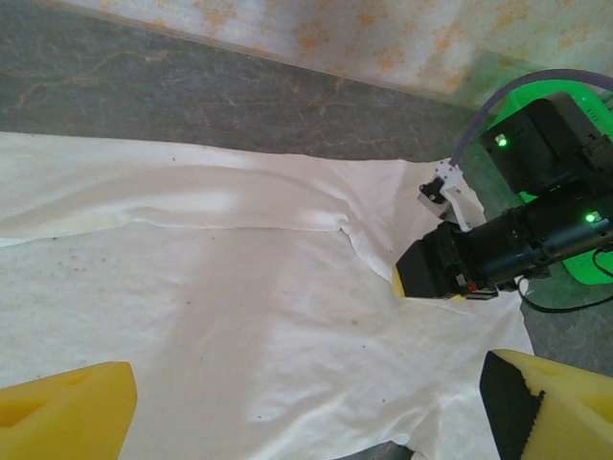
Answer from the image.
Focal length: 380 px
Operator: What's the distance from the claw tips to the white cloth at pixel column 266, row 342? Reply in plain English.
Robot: The Euclidean distance from the gripper fingertips to the white cloth at pixel column 266, row 342 is 296 mm.
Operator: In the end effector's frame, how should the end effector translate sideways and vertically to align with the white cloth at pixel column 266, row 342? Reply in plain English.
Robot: Aligning the claw with the white cloth at pixel column 266, row 342 in gripper coordinates takes 40 mm to the left and 193 mm down.
